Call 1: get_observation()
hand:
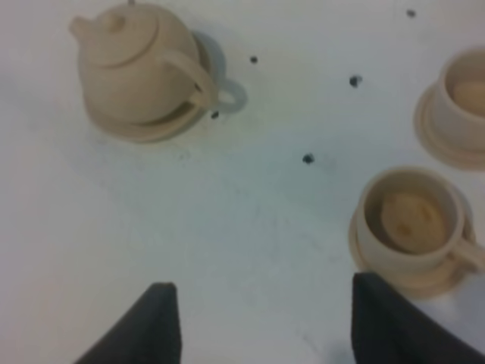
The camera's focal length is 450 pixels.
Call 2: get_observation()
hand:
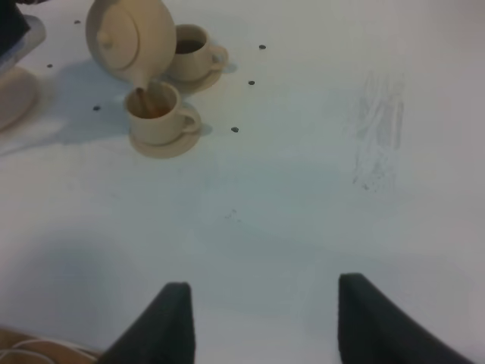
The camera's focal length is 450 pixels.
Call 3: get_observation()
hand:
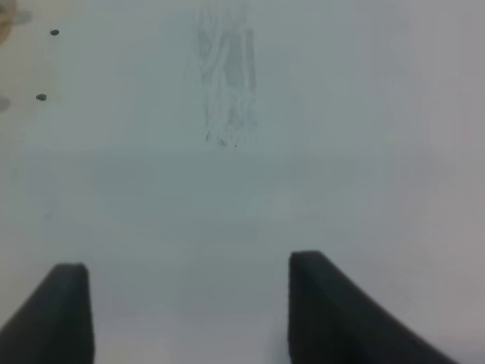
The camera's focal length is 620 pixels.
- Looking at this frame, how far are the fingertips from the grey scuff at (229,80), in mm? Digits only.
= 376
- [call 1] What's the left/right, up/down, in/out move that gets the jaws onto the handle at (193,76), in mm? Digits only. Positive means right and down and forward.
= -36, -24, 211
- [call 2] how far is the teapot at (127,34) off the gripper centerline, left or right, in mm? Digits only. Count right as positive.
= -101
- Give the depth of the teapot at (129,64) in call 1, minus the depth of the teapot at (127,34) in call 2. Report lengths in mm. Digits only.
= -88
